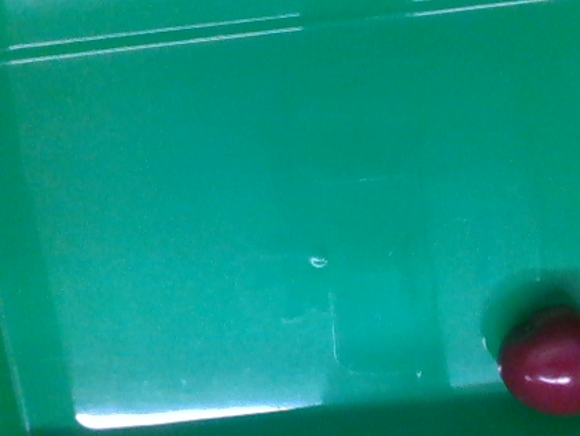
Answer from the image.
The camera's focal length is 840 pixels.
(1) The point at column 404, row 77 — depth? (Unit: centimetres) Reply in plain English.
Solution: The camera sees the point at column 404, row 77 at a depth of 41.3 centimetres.
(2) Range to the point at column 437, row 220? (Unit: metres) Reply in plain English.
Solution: The estimated depth of the point at column 437, row 220 from the camera is 0.426 metres.
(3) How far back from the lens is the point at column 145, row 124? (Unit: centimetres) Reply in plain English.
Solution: The point at column 145, row 124 sits 42.3 centimetres from the camera.
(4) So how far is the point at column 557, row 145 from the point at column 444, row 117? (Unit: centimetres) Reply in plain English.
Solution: Straight-line distance, the point at column 557, row 145 to the point at column 444, row 117: 5.8 centimetres.
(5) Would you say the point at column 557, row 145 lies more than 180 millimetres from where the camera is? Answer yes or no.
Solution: Yes.
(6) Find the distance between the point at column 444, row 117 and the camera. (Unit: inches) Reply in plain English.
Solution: The point at column 444, row 117 sits 16.4 inches from the camera.
